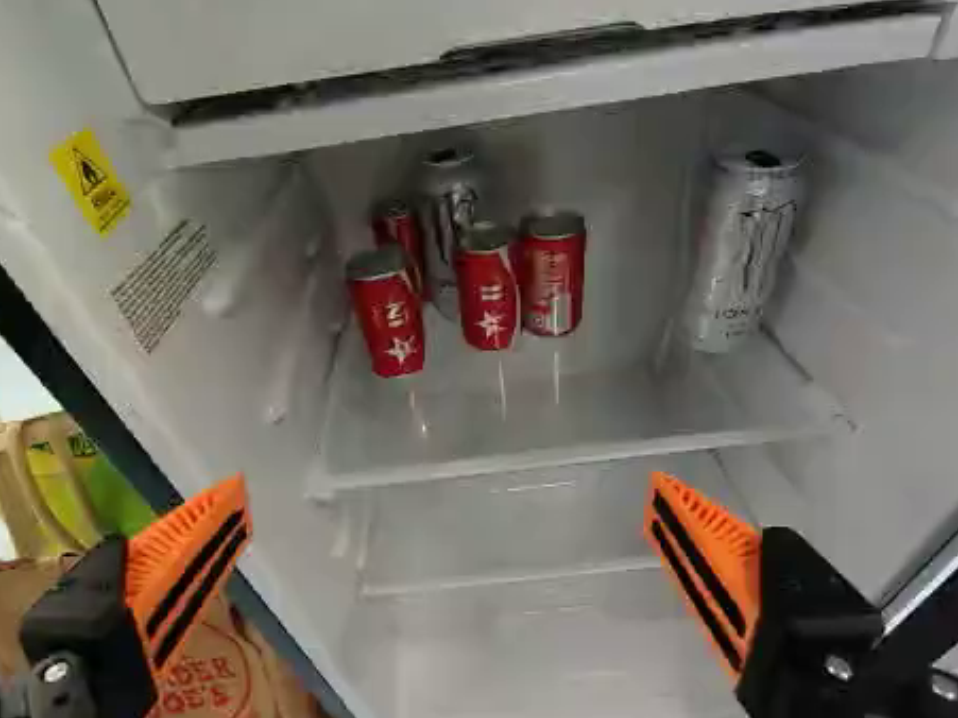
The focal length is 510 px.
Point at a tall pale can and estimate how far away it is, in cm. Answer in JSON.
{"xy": [744, 249], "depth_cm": 36.6}
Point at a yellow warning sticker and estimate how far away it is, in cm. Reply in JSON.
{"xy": [88, 177], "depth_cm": 18.6}
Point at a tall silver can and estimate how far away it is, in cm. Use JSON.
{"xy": [451, 177], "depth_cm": 42.0}
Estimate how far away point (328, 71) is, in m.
0.203
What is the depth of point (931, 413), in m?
0.291
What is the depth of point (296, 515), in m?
0.352
